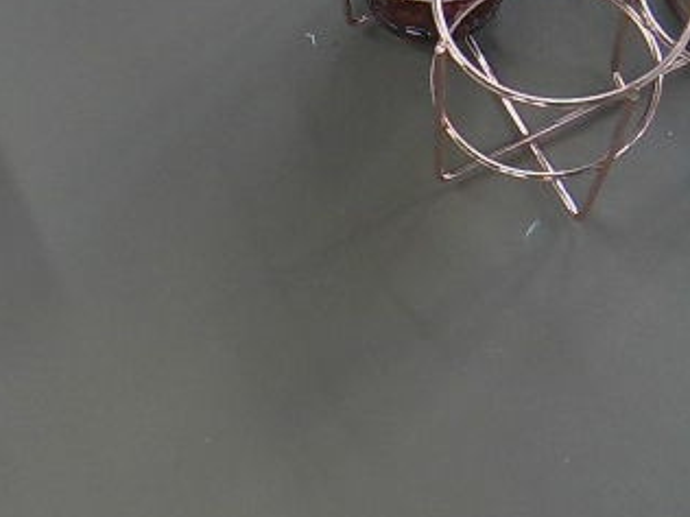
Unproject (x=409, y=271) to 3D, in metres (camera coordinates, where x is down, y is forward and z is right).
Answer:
(0.006, 0.445, 0.028)

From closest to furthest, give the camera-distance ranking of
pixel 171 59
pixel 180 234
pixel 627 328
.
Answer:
pixel 627 328, pixel 180 234, pixel 171 59

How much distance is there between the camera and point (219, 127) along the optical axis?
47.5cm

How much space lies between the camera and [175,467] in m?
0.423

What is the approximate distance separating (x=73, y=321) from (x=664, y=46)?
0.944 ft

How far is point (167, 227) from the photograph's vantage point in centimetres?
46.0

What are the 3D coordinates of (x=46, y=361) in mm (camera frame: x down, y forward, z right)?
(45, 443, -133)

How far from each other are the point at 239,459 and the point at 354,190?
5.12 inches

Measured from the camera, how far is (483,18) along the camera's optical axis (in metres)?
0.470

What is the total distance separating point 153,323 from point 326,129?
0.118 m

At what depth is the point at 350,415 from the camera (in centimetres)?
42.5

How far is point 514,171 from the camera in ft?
1.291

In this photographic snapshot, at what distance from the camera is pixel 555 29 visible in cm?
47.8

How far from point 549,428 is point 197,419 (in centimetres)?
14.7

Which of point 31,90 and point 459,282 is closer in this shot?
point 459,282

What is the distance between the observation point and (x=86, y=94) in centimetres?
48.6

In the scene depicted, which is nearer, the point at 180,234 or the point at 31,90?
the point at 180,234

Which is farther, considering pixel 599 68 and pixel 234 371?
pixel 599 68

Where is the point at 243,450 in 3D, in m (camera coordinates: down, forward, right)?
(0.081, 0.424, -0.043)

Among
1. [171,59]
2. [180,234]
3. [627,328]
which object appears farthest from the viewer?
[171,59]

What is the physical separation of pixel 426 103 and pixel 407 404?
0.138 m

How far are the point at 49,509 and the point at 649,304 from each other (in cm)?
26.8

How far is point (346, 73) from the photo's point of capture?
1.571ft
